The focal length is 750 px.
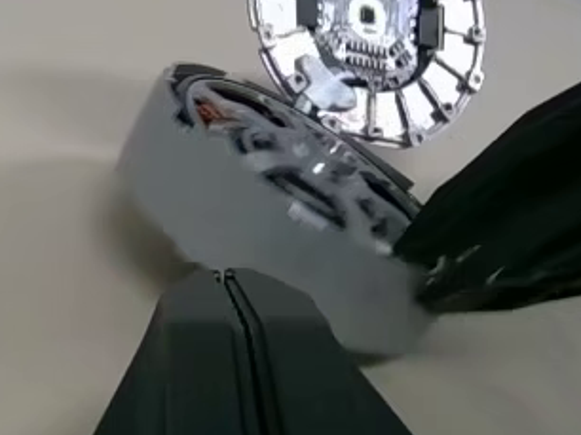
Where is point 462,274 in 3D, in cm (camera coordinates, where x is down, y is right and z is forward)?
(1.3, 3.7, 17.4)

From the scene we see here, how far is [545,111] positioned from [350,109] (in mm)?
69

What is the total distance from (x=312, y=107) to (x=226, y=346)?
154 mm

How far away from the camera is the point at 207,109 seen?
0.596 ft

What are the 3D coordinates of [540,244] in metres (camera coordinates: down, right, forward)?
(0.006, 0.051, 0.167)

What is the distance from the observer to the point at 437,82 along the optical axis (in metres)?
0.23

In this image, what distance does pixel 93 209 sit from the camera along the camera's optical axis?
0.21 m

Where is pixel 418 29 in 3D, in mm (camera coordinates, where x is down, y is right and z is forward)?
(-55, 36, 228)

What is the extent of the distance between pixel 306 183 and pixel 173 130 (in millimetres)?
34

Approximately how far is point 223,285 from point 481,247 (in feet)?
0.32

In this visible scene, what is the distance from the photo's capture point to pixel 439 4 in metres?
0.23

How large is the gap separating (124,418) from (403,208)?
0.459 feet

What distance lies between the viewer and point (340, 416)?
0.219ft

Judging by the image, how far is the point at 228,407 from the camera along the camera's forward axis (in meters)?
0.07

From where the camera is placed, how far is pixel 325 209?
172mm

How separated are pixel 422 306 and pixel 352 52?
0.266 ft

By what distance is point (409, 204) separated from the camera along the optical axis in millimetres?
201

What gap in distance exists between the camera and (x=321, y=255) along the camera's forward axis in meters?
0.17
